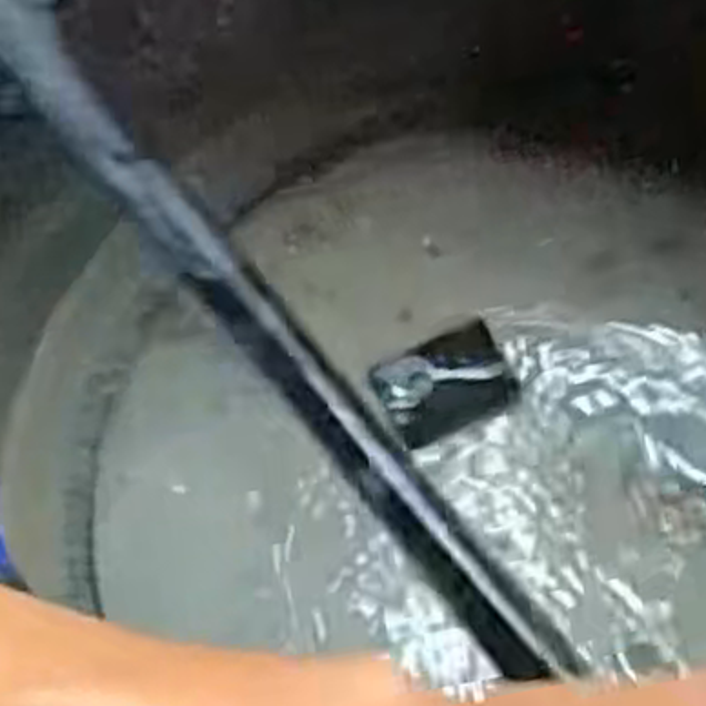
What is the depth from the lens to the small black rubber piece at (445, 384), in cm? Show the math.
Edge pixels: (385, 413), (505, 355)
Physical size across the line of sight ≈ 7.3 cm
Size in the image = sqrt((505 - 385)^2 + (413 - 355)^2) = 133 px
Focal length ≈ 1400 px
Distance from the camera = focal length * physical size / size in the image = 1400 * 7.3 / 133 = 76.8 cm
